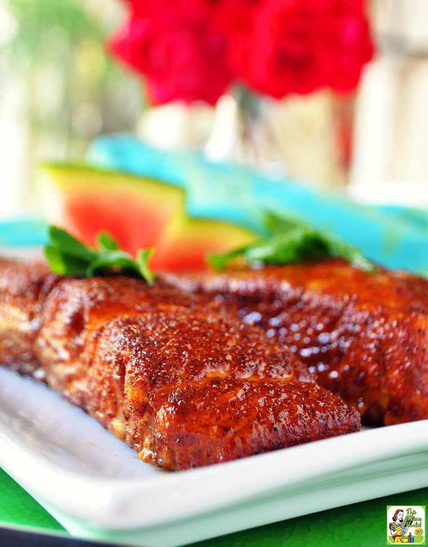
Question: Depth to the parsley sprig located at (291, 246), please. In cm, please. Tell me briefly.
Answer: Roughly 43.0 cm from the viewpoint.

Question: Need to know how long the parsley sprig located at (291, 246) is before moving on. In cm, please. Answer in a sentence.
Answer: It comes to about 6.5 cm.

